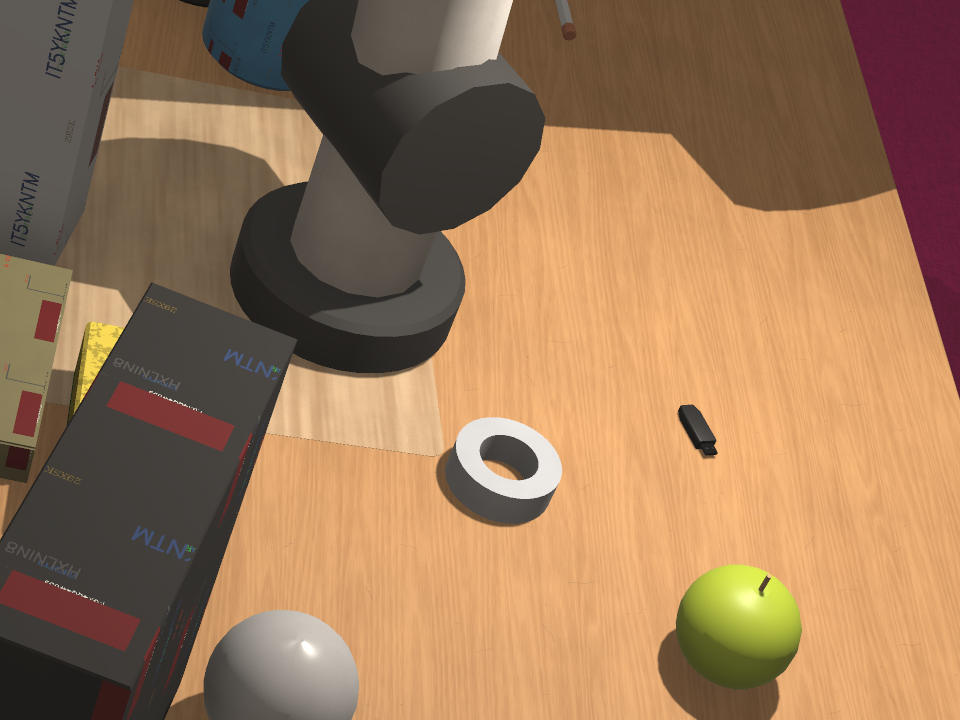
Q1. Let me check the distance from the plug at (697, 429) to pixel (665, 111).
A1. 0.320 metres

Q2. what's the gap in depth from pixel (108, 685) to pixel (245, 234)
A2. 0.465 metres

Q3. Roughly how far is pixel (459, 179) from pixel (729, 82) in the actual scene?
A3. 0.459 metres

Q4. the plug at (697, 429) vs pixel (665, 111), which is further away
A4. Pixel (665, 111)

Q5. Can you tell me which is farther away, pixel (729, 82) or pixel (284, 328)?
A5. Pixel (729, 82)

